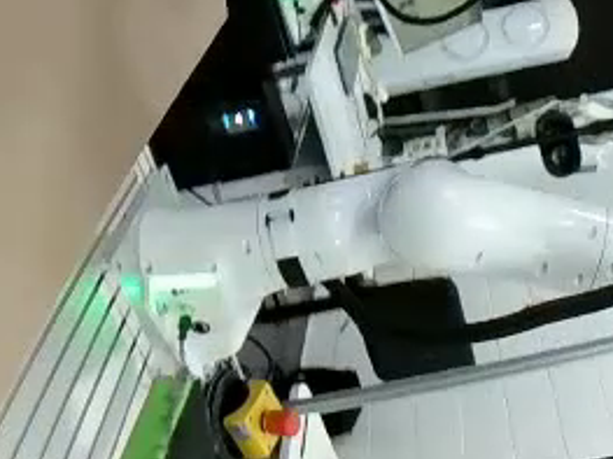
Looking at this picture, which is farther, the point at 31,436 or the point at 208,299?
the point at 208,299

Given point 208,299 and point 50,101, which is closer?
point 50,101

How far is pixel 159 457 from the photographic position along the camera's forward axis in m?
0.124

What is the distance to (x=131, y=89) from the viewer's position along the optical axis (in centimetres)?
69.8

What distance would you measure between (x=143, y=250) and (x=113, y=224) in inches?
1.75

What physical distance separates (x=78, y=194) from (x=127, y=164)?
0.094 m

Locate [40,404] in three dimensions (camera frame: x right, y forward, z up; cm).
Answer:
(-23.9, 72.1, -15.7)

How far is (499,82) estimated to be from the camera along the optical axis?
522.5cm

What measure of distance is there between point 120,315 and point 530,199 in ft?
1.494

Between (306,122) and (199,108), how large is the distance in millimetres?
561

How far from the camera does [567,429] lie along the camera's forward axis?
10.718 ft

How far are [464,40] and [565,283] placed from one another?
345.2 centimetres

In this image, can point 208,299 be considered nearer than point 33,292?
No

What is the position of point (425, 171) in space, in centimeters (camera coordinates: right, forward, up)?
(12.4, 87.6, 6.1)

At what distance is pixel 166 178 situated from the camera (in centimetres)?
105.9

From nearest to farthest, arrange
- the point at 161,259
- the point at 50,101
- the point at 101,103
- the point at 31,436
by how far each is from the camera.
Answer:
the point at 50,101 < the point at 101,103 < the point at 31,436 < the point at 161,259

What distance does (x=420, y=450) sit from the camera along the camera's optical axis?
3.451 metres

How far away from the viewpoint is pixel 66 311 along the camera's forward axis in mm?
800

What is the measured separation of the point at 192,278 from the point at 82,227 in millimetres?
371

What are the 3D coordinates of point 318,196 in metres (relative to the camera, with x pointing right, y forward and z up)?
(0.012, 0.941, 0.036)

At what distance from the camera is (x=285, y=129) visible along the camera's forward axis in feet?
7.532

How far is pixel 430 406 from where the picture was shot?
3648 millimetres

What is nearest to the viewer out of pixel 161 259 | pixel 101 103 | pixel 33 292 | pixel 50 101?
pixel 33 292
